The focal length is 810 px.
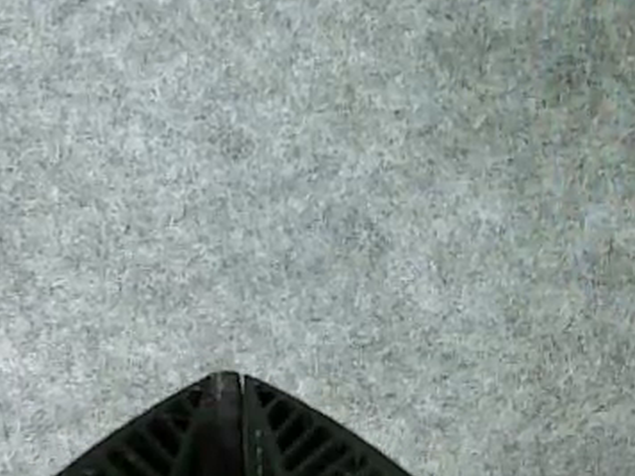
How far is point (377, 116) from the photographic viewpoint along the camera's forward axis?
0.235 metres

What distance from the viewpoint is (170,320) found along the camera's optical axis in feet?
0.791

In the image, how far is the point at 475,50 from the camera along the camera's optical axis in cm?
23.4

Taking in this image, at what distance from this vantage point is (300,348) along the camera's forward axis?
243mm

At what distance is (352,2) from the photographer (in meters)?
0.232

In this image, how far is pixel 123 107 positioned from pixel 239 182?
1.57 inches

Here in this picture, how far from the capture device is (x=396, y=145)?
0.236m

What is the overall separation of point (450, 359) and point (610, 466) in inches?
2.30

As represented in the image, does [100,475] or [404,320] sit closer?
[100,475]

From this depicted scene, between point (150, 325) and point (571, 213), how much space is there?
0.418ft

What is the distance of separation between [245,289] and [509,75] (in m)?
0.097

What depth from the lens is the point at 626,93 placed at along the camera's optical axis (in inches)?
9.28

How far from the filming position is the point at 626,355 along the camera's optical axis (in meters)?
0.245

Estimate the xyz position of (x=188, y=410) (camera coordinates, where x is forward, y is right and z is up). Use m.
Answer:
(0.118, -0.019, -0.025)

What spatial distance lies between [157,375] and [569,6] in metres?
0.159

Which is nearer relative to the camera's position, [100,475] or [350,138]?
[100,475]

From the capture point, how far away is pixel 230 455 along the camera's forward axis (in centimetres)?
11.8

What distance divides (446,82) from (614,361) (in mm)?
96

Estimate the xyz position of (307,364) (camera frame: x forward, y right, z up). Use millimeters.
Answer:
(243, -3, -38)

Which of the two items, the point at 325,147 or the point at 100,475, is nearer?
the point at 100,475

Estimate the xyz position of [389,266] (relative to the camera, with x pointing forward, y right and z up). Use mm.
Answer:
(240, 21, -8)
